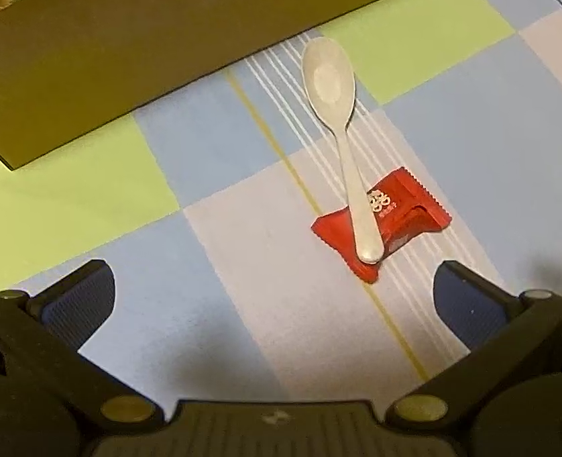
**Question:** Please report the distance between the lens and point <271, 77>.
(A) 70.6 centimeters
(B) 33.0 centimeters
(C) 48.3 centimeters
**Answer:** (B)

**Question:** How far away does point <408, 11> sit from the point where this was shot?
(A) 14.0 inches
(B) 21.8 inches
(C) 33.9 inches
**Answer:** (A)

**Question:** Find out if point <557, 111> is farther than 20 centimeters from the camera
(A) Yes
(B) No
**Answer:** (A)

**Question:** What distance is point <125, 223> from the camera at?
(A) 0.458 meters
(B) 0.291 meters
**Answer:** (B)

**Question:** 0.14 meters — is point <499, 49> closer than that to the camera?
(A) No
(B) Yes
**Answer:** (A)

